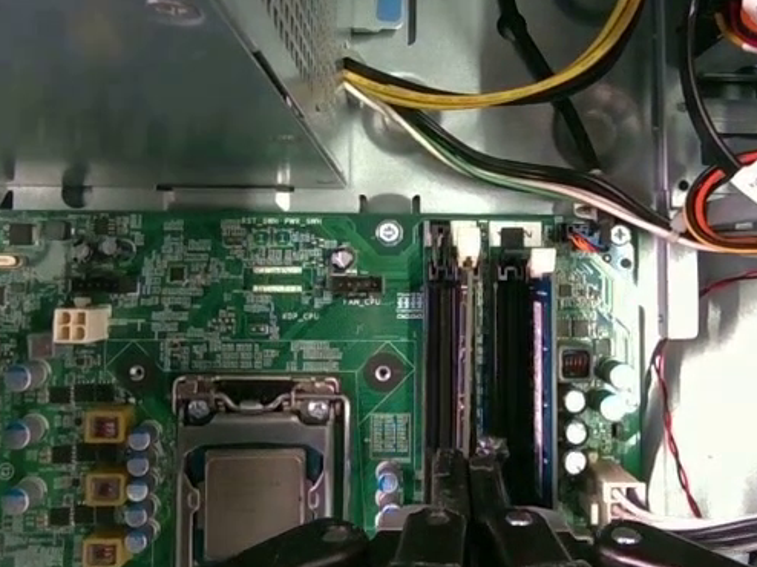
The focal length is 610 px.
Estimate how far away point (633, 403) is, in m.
0.18
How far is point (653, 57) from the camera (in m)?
0.20
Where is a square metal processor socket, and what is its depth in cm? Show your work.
Location: (255, 488)
Edges: (204, 504), (305, 504)
Size in the image = 305 - 204 = 101 px
Physical size ≈ 3.0 cm
Depth = focal length · physical size / size in the image = 610 · 3.0 / 101 = 18.1 cm
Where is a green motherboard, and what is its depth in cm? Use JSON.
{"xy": [170, 388], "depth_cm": 18.5}
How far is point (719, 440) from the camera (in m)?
0.20
